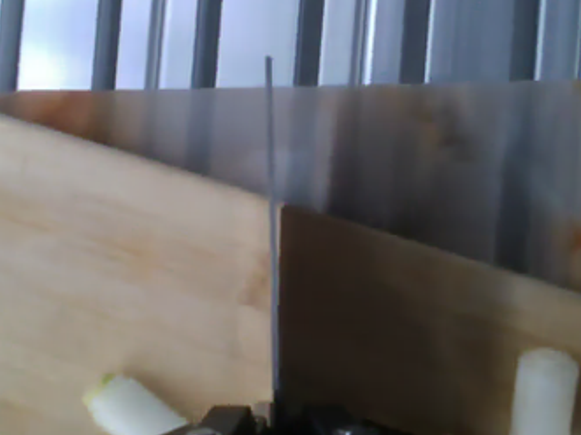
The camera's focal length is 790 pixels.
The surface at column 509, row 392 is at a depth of 27.4 cm.
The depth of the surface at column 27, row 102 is 31.1 cm.
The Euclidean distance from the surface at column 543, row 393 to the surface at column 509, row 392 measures 1.7 cm.
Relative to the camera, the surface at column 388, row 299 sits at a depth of 27.9 cm.
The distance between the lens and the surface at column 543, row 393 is 25.8 cm.
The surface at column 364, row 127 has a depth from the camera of 29.7 cm.
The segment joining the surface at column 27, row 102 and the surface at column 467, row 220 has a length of 17.6 cm.
